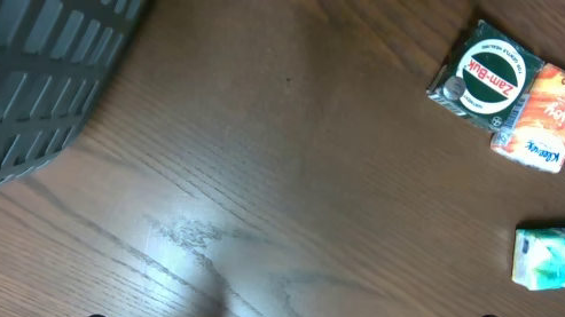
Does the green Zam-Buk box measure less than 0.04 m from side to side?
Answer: no
